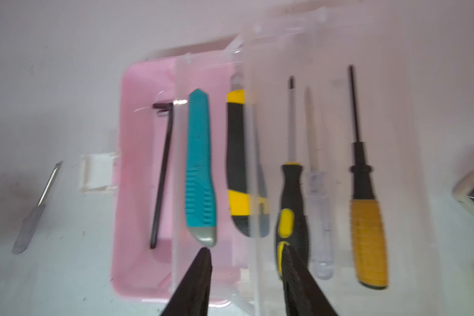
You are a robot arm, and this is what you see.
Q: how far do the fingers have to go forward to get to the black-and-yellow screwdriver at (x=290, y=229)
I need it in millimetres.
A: 46 millimetres more.
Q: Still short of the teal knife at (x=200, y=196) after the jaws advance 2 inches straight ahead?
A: Yes.
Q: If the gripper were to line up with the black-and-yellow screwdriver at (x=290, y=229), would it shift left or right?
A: Pretty sure it's right.
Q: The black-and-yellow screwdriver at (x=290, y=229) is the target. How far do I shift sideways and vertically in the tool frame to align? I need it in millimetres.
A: It's 37 millimetres to the right and 36 millimetres down in the gripper's frame.
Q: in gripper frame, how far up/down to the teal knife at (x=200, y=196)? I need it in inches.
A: The gripper's vertical error to the teal knife at (x=200, y=196), expressed in its own frame, is 2.3 inches down.
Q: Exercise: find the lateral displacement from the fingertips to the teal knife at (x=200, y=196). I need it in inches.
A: Looks like 1.6 inches to the left.
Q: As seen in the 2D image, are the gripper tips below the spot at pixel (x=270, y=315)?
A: No.
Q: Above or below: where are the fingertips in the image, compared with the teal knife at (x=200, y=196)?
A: In the image, the fingertips are below the teal knife at (x=200, y=196).
